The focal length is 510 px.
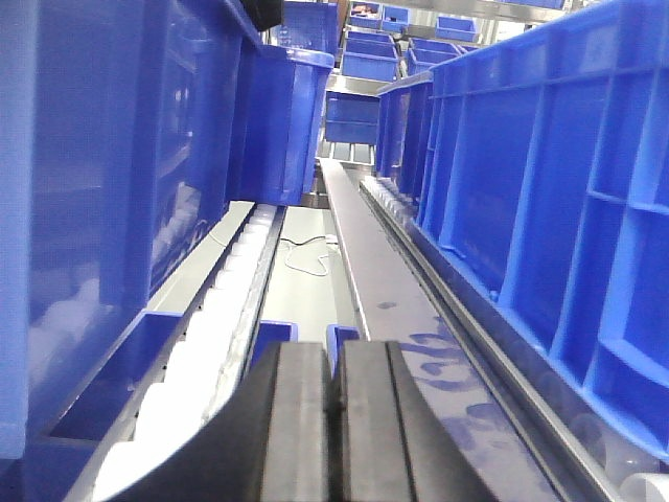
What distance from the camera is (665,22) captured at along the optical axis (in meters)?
0.190

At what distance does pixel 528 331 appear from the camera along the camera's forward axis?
0.267 metres

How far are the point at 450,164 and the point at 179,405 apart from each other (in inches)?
11.01

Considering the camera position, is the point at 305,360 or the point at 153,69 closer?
the point at 305,360

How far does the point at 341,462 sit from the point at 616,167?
19.2 cm

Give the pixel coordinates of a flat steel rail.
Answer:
[387,282]

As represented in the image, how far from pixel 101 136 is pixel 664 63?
211 millimetres

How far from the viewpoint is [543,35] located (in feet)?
0.881

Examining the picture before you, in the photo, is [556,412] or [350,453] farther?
[556,412]

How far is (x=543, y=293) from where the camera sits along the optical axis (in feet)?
0.881

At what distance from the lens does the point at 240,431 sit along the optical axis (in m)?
0.076

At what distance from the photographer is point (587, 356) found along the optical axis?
0.223 m

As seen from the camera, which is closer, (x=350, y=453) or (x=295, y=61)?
(x=350, y=453)

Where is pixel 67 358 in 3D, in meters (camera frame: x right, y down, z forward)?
(-0.097, 0.049, 0.196)

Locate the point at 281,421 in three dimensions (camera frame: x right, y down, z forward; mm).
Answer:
(-6, 30, 79)

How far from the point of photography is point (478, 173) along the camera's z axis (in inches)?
14.24

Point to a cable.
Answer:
(304, 271)

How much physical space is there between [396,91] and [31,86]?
2.045ft

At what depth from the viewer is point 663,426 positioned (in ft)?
0.606
